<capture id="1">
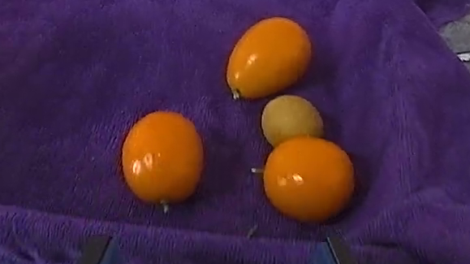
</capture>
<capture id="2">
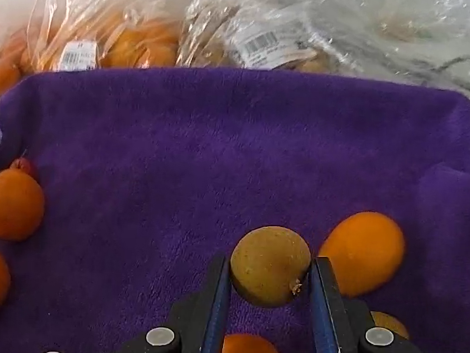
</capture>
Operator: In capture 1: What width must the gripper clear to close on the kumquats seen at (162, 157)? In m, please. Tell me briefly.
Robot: Close to 0.031 meters.
